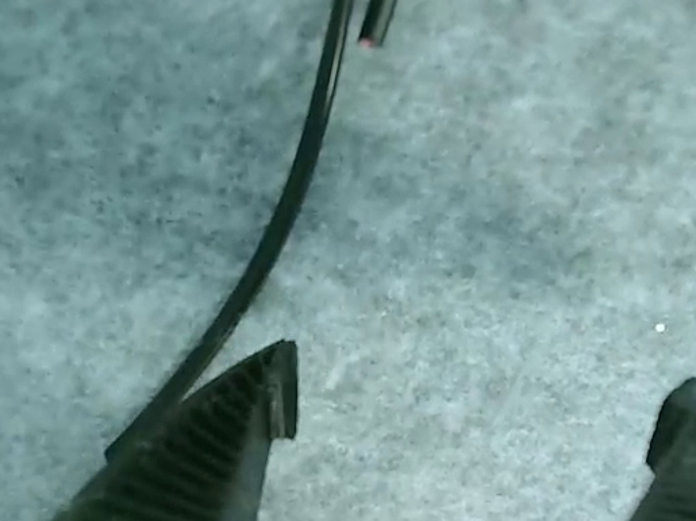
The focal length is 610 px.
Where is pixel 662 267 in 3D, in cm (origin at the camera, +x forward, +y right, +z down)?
(13.6, 6.9, 0.2)

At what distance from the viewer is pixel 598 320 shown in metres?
0.138

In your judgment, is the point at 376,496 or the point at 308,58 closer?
the point at 308,58

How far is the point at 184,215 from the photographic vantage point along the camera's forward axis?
0.127m

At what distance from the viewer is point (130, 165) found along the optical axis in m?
0.124

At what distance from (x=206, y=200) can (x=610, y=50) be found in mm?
87

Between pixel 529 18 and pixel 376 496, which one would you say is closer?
pixel 529 18

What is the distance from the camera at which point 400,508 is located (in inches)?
5.84

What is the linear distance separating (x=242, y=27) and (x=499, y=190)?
0.062 m

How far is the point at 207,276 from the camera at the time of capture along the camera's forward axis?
131 mm

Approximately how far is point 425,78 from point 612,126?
4.1 centimetres

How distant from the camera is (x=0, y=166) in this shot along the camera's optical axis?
0.123 m

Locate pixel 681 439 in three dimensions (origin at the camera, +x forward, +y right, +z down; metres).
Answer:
(0.097, 0.052, 0.028)

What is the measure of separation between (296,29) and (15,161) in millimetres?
63

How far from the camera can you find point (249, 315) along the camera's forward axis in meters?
0.134

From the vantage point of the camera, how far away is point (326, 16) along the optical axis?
4.65 inches

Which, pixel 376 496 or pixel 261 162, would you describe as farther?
pixel 376 496

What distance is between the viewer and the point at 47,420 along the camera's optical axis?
13.8 cm

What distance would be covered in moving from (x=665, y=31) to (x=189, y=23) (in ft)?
0.309

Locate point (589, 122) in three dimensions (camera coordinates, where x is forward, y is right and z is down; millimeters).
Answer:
(126, 50, -29)

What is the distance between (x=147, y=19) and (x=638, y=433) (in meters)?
0.142
